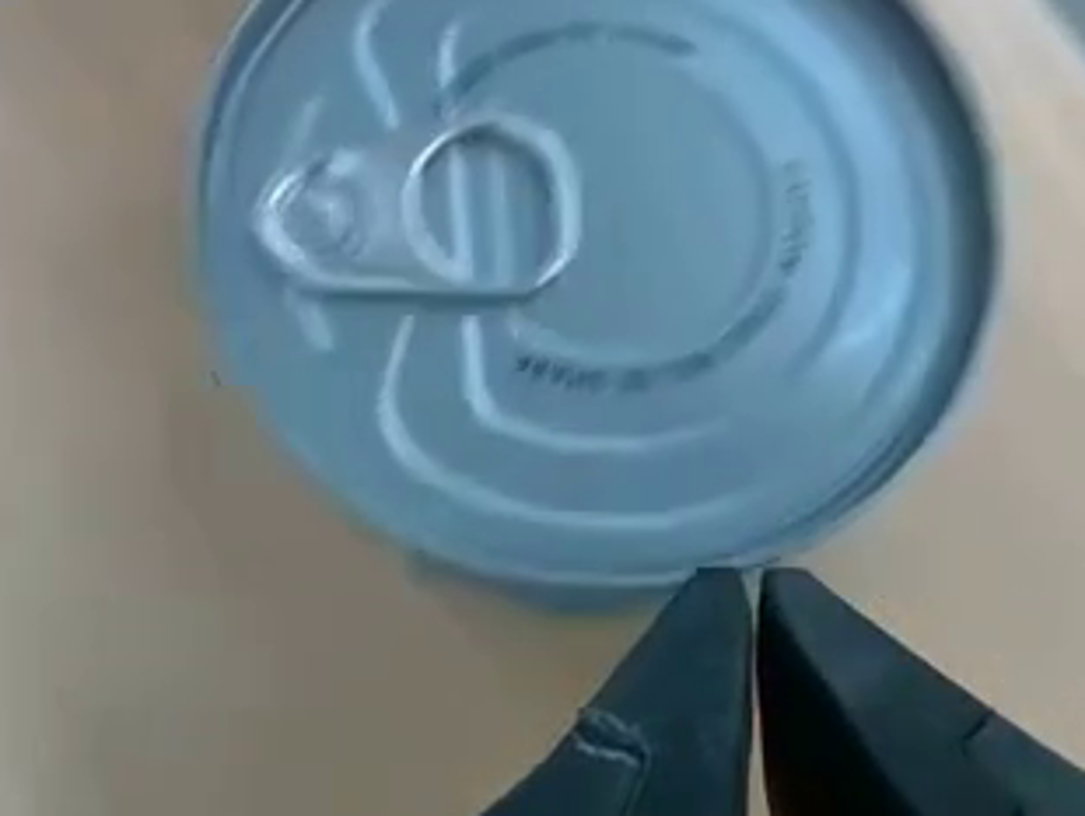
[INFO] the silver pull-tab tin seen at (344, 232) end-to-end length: 4 cm
